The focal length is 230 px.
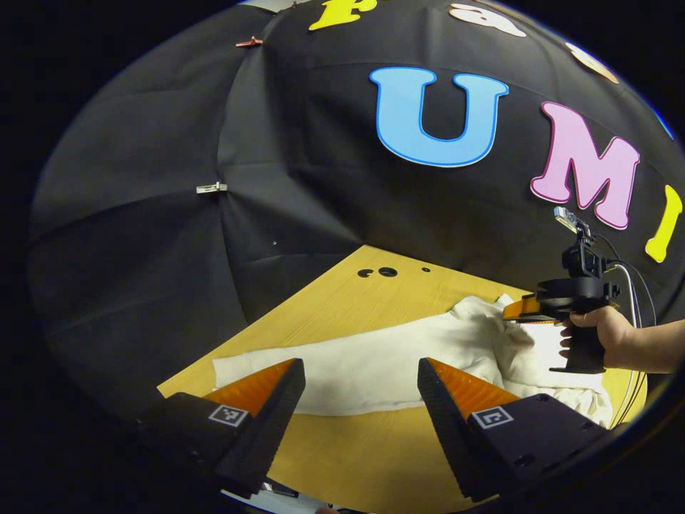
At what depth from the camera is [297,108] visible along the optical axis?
1.863ft

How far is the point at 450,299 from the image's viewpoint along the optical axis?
519mm

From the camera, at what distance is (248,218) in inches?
28.79

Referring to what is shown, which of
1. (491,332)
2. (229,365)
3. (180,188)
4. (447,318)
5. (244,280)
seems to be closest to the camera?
(229,365)

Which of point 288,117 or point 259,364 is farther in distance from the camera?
point 288,117

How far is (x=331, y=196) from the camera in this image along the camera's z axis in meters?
0.724

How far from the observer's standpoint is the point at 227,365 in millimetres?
303

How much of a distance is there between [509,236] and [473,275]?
0.196 m

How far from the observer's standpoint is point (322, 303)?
0.506 m

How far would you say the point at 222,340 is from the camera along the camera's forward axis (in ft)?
2.323

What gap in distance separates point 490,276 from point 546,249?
21.0cm

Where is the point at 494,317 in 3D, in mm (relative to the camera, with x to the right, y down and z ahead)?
(331, 152, 407)

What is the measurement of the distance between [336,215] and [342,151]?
9.80 inches

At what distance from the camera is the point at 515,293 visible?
53.1 centimetres

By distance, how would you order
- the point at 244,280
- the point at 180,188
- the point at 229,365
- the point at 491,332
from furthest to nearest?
the point at 244,280 → the point at 180,188 → the point at 491,332 → the point at 229,365

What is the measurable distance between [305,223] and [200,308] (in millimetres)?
501

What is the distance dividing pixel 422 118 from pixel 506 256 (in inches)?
19.12

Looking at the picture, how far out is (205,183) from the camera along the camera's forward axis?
0.613 metres

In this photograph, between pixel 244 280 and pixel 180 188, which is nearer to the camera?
pixel 180 188

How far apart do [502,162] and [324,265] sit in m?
0.699

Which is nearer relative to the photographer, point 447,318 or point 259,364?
point 259,364

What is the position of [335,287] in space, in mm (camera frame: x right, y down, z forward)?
(-19, 87, 570)

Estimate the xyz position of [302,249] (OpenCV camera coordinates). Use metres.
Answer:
(-0.146, -0.031, 0.828)
